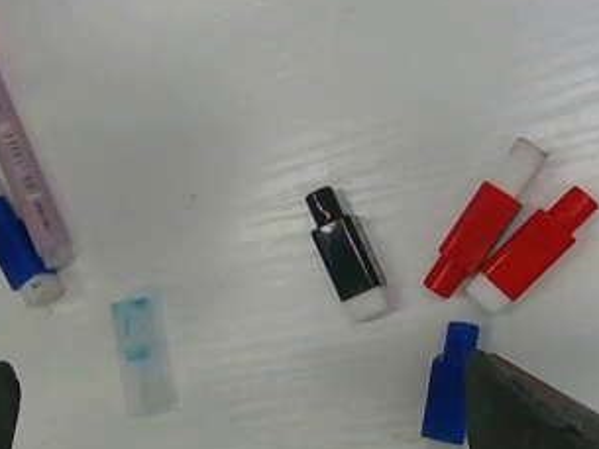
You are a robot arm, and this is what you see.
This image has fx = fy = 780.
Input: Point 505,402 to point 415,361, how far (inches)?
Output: The distance is about 4.2 in.
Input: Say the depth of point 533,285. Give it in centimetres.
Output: 22.0 cm or so.
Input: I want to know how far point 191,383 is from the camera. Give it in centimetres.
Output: About 25.1 cm from the camera.
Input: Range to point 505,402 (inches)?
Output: 4.9 in from the camera.
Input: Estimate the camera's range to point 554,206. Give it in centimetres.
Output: Depth: 21.1 cm.
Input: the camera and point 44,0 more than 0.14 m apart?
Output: yes
